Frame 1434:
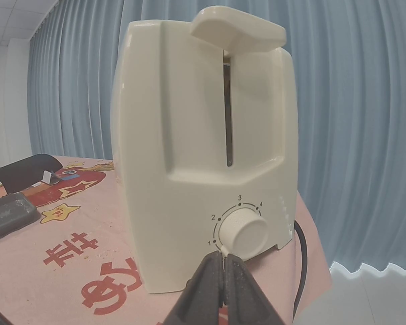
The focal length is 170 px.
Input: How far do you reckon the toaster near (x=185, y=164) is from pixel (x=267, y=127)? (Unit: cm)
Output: About 5.8 centimeters.
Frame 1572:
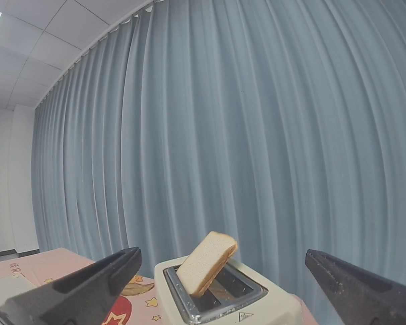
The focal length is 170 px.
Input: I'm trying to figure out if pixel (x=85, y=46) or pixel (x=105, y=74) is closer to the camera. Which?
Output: Pixel (x=105, y=74).
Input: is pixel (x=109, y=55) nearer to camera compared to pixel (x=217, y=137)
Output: No.
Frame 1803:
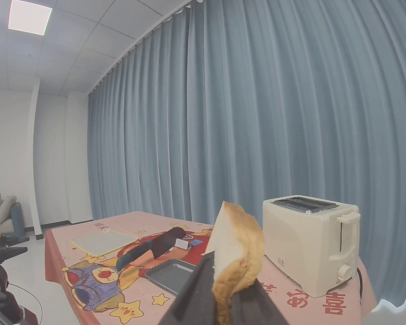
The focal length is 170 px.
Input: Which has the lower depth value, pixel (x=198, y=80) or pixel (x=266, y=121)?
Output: Pixel (x=266, y=121).
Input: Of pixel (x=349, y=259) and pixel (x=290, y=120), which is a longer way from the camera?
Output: Pixel (x=290, y=120).
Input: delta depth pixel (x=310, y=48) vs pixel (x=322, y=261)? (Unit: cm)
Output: About 64.1 centimeters.
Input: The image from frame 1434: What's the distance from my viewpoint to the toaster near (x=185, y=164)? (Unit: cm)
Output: About 8.7 centimeters.
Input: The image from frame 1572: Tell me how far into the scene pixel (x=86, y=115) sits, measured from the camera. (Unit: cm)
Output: About 160.3 centimeters.
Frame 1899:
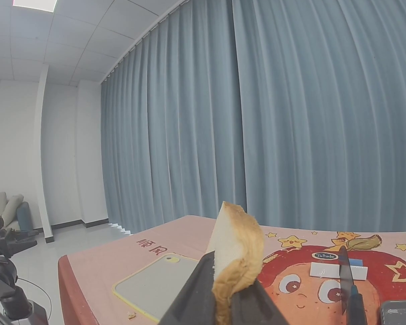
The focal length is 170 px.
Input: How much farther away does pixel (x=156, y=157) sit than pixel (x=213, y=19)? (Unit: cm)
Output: About 57.4 centimeters.
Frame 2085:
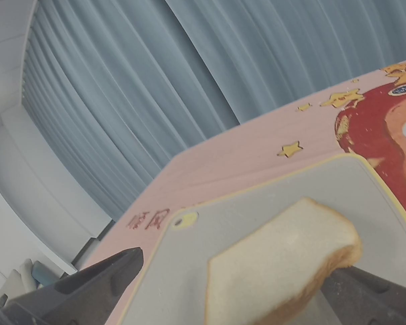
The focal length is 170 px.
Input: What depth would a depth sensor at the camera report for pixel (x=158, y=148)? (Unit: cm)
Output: About 140.8 centimeters.
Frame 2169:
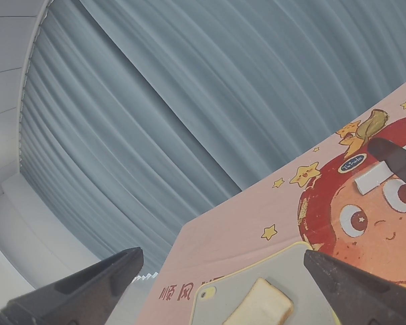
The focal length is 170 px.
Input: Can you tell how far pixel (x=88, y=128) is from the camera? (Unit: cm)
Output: About 132.4 centimeters.
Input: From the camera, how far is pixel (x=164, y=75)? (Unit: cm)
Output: About 96.5 centimeters.
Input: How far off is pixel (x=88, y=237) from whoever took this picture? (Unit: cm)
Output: About 237.0 centimeters.
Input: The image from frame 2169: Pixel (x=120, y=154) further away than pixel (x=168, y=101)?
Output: Yes.
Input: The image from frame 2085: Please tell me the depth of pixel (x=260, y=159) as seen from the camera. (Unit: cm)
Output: About 25.2 centimeters.
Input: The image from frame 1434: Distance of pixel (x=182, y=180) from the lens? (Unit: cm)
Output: About 8.6 centimeters.
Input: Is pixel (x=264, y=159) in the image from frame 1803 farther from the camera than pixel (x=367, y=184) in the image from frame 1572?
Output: Yes.
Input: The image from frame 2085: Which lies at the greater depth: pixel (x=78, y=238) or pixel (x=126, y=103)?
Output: Pixel (x=78, y=238).
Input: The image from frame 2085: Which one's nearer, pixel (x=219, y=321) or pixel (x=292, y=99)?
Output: Pixel (x=219, y=321).
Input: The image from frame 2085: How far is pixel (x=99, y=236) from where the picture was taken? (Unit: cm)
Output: About 283.8 centimeters.
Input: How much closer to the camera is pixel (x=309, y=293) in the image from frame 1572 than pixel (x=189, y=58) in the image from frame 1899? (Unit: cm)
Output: 82.4 centimeters.
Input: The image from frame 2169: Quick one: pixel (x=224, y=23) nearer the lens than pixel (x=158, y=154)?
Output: Yes.
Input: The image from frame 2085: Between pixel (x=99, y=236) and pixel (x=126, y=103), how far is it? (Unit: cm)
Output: About 272.7 centimeters.
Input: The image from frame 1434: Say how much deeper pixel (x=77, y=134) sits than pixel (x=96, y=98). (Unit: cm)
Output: About 27.0 centimeters.
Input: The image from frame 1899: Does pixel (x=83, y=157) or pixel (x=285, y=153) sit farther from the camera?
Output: Pixel (x=83, y=157).
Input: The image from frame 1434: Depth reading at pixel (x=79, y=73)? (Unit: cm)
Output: About 137.0 centimeters.
